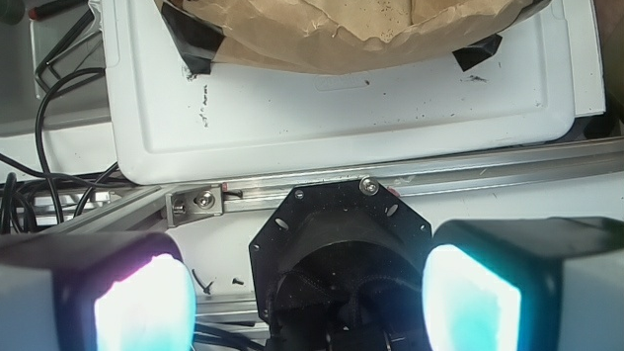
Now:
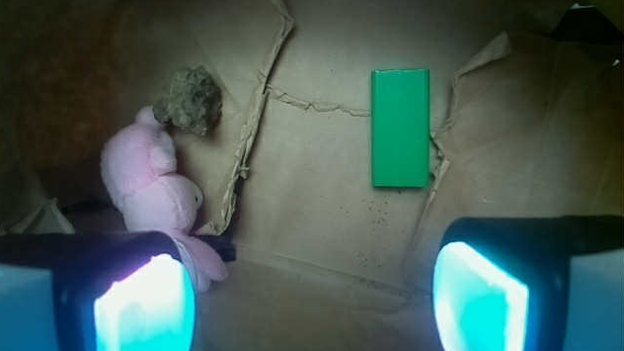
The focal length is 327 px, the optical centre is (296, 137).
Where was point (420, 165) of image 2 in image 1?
out of view
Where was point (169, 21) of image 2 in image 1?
out of view
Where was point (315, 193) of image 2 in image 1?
[342, 0]
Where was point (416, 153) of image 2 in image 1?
out of view
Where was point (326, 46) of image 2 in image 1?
out of view
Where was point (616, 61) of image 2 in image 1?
out of view
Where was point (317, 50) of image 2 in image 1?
out of view
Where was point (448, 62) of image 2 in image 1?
out of view
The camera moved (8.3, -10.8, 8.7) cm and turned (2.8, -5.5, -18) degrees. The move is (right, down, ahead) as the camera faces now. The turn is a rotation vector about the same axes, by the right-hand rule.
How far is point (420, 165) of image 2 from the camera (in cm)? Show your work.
Match in image 1: out of view, so can't triangulate
Estimated depth ≈ 16.4 cm
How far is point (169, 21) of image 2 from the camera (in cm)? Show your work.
Match in image 1: out of view, so can't triangulate
Estimated depth ≈ 18.8 cm
